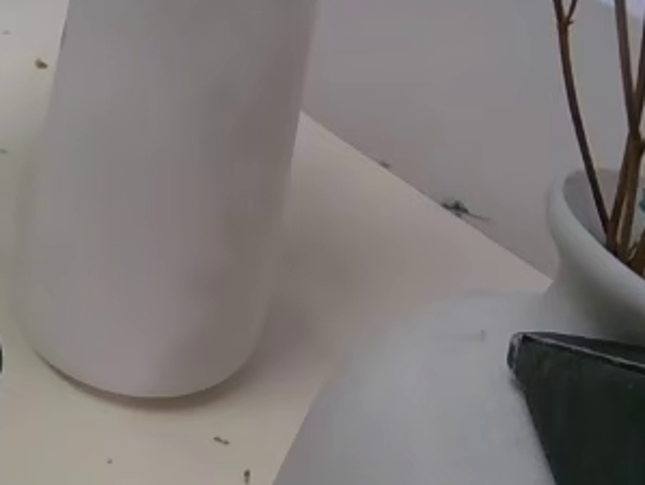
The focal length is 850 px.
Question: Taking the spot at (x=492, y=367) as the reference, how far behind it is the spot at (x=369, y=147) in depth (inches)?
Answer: 12.9

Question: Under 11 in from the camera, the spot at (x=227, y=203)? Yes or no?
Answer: Yes.

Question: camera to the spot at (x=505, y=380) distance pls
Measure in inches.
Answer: 4.4

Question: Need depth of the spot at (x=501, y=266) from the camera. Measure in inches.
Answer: 15.1

